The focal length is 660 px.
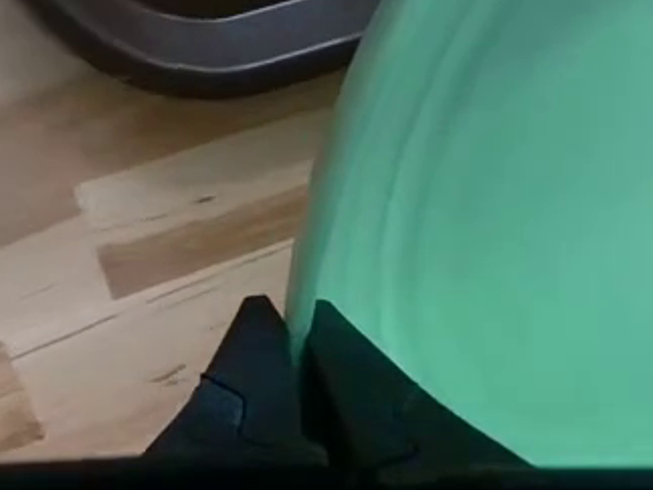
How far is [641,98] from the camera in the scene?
15.6 centimetres

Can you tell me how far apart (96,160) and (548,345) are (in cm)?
14.5

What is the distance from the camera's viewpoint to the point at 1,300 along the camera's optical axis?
21.0cm

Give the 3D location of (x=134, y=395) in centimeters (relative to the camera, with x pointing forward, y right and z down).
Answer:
(24.4, -7.3, 5.7)

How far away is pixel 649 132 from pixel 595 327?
2.04 inches

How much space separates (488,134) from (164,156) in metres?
0.116

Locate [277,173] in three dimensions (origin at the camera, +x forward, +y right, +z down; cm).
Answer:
(23.5, -1.8, -2.6)

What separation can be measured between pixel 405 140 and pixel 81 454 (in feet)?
0.621

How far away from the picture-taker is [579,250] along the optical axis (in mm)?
167

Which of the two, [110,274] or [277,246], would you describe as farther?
[277,246]

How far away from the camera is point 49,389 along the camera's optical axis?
0.750 feet

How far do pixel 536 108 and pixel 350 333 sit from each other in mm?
77

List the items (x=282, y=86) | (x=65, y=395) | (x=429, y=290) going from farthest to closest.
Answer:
(x=65, y=395) > (x=282, y=86) > (x=429, y=290)

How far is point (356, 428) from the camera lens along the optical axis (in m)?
0.069

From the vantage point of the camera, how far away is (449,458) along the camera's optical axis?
6.2 centimetres

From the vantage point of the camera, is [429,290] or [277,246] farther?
[277,246]

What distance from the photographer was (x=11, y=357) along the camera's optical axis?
0.218 metres

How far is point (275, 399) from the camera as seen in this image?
7.2 centimetres

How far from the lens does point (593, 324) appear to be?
7.10 inches

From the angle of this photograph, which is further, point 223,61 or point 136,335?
point 136,335

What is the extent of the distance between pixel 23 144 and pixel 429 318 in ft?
0.442

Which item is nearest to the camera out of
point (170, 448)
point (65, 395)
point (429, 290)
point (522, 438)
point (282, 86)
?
point (170, 448)

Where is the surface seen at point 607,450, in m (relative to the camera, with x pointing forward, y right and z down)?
(0.200, 0.079, 0.059)
